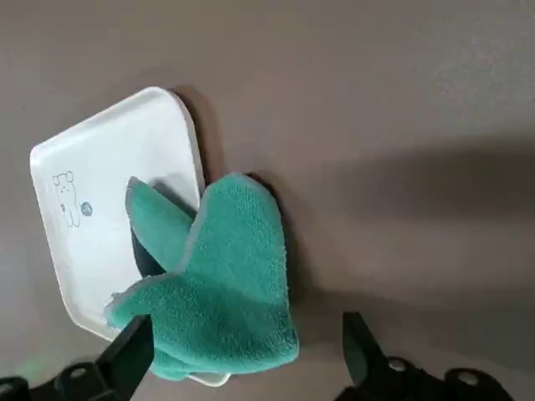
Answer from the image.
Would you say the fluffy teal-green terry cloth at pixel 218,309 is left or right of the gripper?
Left
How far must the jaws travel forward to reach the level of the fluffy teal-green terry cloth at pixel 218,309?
Approx. 2.2 centimeters
